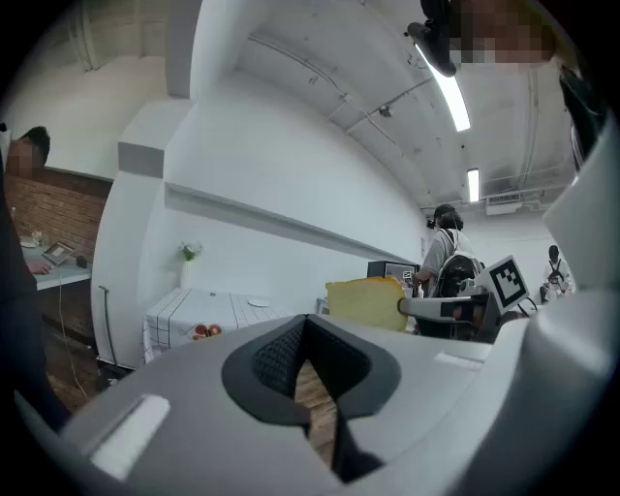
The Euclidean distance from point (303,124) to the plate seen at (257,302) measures 6 feet.
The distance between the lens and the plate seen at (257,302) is 3 feet.
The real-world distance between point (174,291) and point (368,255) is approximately 7 feet.
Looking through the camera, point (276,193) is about 4 feet away.
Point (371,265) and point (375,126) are 6 feet apart.
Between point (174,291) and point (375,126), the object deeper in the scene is point (375,126).
